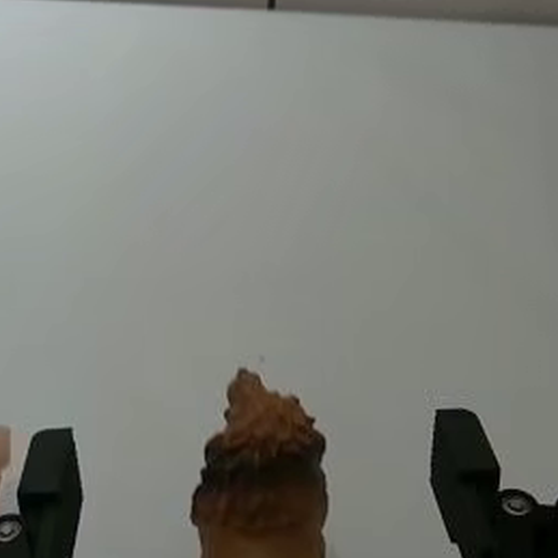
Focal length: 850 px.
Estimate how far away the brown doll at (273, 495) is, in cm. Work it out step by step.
Actual size ≈ 3.2 cm
Endpoints: (194, 495), (326, 495)
Size in the image = 326 - 194 = 132 px
Depth = focal length * actual size / size in the image = 850 * 3.2 / 132 = 20.6 cm
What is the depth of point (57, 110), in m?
0.43
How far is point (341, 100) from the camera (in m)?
0.45
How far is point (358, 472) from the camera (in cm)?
28.0
